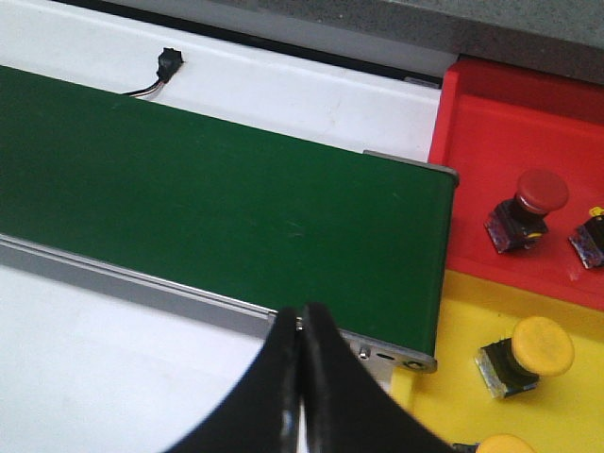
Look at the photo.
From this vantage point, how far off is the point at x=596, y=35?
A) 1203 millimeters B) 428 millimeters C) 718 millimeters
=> B
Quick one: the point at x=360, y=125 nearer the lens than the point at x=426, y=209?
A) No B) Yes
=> A
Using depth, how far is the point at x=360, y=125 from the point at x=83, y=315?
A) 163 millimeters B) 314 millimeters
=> B
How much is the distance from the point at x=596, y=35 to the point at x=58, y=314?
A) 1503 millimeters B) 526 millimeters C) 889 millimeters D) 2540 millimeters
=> B
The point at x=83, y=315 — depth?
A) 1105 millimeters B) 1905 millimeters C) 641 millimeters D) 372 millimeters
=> D
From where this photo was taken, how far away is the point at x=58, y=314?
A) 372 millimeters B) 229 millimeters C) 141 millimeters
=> A
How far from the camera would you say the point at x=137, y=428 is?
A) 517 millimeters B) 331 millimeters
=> B
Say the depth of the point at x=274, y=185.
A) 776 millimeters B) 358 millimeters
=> B
